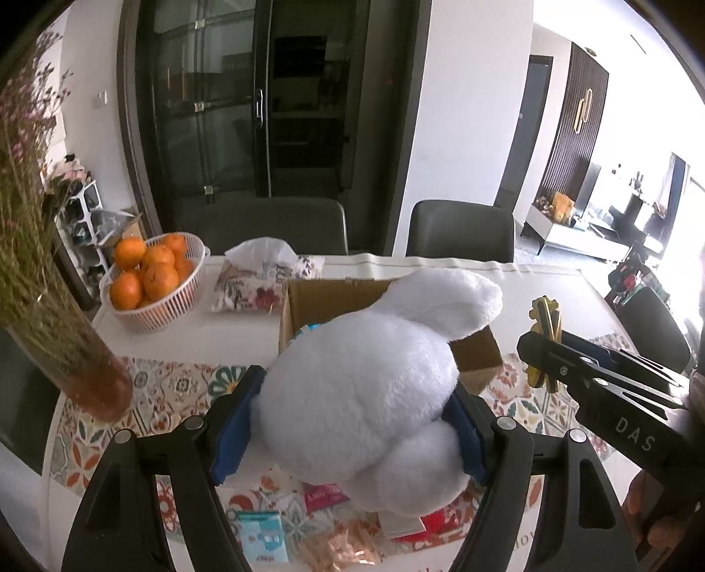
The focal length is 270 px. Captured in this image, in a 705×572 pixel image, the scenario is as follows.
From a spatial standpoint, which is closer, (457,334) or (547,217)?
(457,334)

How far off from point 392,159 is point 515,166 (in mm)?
2179

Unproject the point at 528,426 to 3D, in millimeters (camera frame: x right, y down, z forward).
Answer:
(301, 215, 346)

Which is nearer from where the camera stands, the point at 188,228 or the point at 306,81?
the point at 306,81

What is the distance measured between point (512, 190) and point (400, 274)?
2963 millimetres

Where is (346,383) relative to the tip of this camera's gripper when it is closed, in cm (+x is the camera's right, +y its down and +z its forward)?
(-0.1, -0.9, -5.2)

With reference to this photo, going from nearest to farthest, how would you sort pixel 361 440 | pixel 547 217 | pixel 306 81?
pixel 361 440, pixel 306 81, pixel 547 217

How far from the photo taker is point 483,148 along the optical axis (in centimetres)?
118.8

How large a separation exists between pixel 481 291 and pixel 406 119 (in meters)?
1.33

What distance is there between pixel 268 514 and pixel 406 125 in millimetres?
1454

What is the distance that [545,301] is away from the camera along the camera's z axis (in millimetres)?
133

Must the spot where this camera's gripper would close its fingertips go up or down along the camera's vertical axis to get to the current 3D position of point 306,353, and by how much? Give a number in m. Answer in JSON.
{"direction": "up", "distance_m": 0.017}

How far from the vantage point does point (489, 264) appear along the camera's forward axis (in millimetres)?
665

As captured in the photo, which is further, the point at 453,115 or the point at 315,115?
the point at 315,115

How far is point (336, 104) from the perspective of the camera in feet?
4.05

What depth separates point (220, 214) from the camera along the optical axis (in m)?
0.57

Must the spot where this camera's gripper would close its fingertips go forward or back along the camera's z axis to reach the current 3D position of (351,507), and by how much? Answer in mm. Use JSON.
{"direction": "forward", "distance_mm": 136}

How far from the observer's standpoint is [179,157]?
1.18 m

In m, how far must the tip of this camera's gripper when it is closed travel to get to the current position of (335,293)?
0.22

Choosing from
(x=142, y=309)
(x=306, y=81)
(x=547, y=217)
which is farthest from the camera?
(x=547, y=217)

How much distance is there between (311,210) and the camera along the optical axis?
59.1cm

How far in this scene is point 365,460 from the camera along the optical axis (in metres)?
0.07

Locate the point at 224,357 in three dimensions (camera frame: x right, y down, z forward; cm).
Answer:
(-20.8, 9.7, 41.1)

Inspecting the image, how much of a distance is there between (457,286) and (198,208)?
1.74m

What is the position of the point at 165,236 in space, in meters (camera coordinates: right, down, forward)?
(-0.418, -0.143, 0.501)

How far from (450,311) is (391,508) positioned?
0.08 meters

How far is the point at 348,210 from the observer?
5.581 ft
